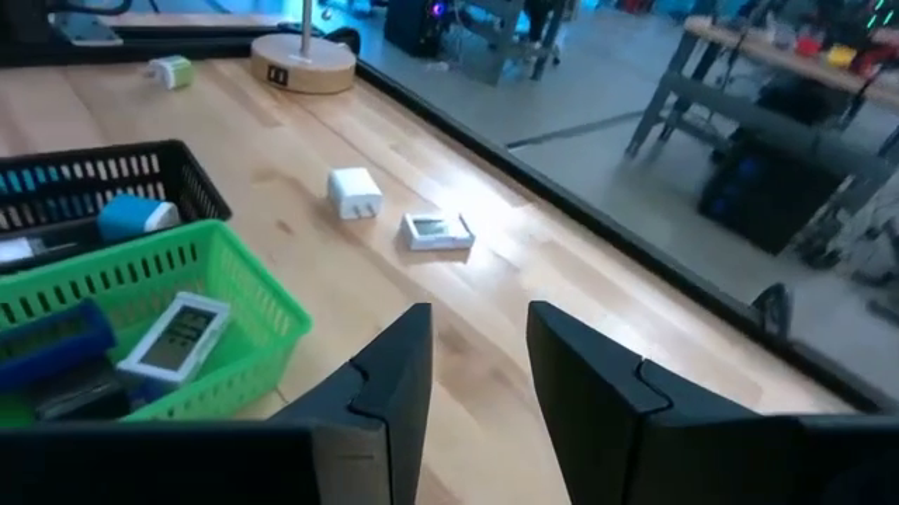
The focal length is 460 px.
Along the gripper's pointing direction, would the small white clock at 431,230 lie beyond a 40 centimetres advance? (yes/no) no
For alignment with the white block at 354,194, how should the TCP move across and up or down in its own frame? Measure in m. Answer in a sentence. The sideways and vertical offset from the gripper's axis to the white block at 354,194 is 0.093 metres left and 0.041 metres down.
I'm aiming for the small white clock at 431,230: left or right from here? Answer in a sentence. Horizontally, the small white clock at 431,230 is offset from the gripper to the left.
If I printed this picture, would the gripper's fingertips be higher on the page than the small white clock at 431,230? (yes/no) No.
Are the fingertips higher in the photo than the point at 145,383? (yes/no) Yes.
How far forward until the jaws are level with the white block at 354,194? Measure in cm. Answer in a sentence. Along the tool axis, the white block at 354,194 sits beyond the tool tip by 30.1 centimetres.
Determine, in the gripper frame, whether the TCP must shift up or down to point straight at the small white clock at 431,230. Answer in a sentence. In the tool frame, pointing straight at the small white clock at 431,230 requires the gripper to move down.
